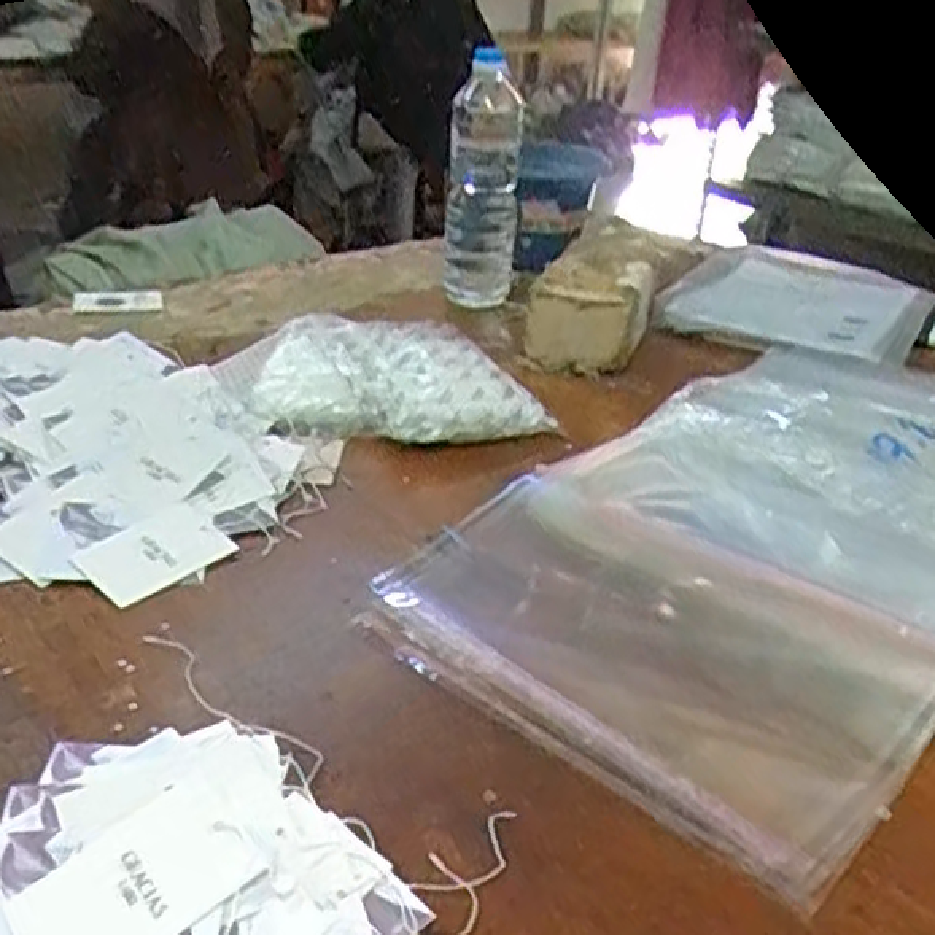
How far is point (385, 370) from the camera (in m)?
0.85
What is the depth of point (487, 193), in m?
1.05
